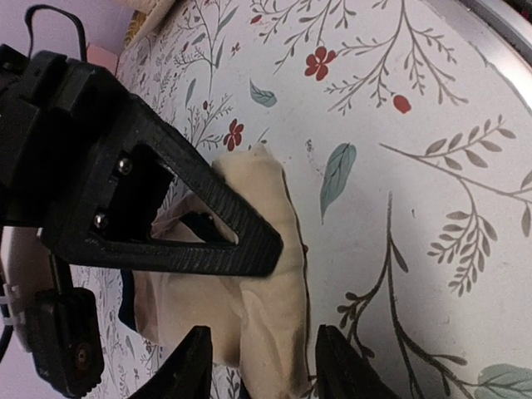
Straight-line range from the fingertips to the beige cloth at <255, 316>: 0.4 inches.
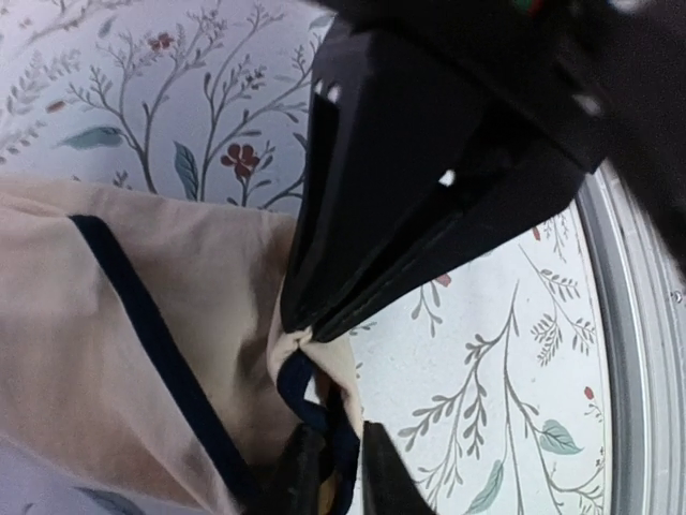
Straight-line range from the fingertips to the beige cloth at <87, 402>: 3.0 inches.
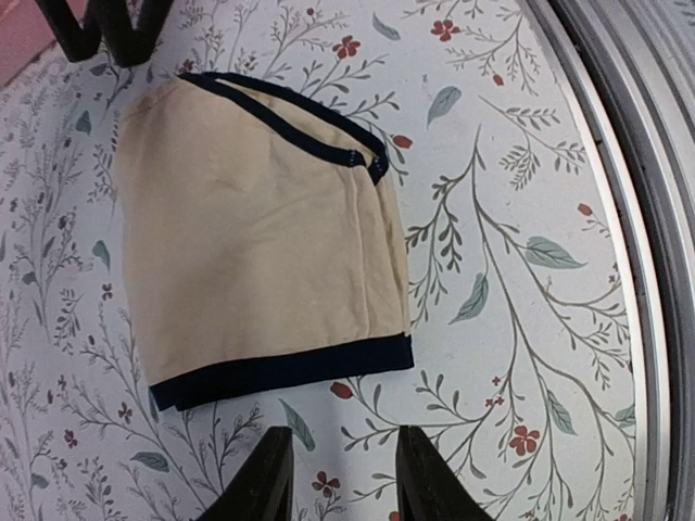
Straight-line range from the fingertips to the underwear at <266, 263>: 4.7 inches.
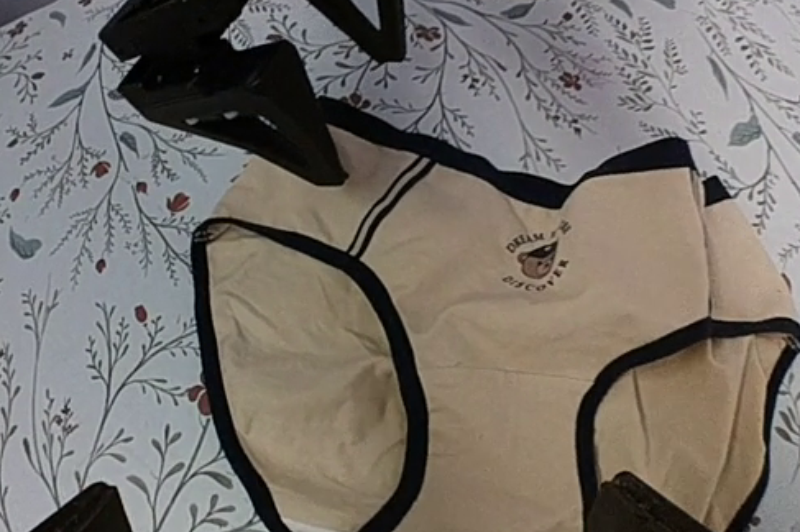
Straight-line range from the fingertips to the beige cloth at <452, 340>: 5.3 inches.
